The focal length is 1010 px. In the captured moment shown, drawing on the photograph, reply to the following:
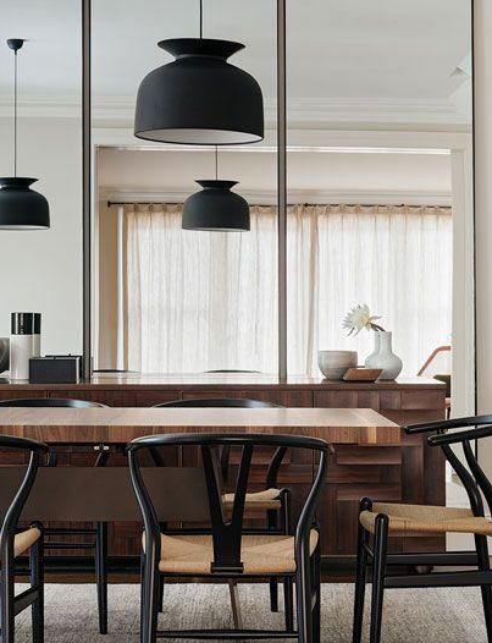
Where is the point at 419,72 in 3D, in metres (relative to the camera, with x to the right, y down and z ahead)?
(0.80, -1.14, 4.71)

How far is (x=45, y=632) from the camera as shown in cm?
342

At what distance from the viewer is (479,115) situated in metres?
4.79

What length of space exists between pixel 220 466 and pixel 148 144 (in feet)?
6.56

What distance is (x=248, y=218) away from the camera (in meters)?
4.74

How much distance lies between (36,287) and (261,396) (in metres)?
1.19

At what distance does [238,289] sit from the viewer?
4.71m

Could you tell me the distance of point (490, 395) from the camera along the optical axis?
188 inches

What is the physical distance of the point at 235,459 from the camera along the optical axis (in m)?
4.36

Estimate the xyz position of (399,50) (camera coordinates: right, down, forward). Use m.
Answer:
(0.71, -1.25, 4.71)

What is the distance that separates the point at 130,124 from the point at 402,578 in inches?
102

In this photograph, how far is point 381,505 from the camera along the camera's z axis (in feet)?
10.9

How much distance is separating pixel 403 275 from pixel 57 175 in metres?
1.66

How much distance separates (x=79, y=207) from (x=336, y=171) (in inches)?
47.3

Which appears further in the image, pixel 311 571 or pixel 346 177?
pixel 346 177

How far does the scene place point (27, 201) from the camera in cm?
471

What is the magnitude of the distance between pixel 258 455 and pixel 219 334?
0.66 meters

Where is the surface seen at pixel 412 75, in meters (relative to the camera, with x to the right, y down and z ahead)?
(0.76, -1.13, 4.70)

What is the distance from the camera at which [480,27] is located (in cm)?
479

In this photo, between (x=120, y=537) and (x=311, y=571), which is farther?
(x=120, y=537)
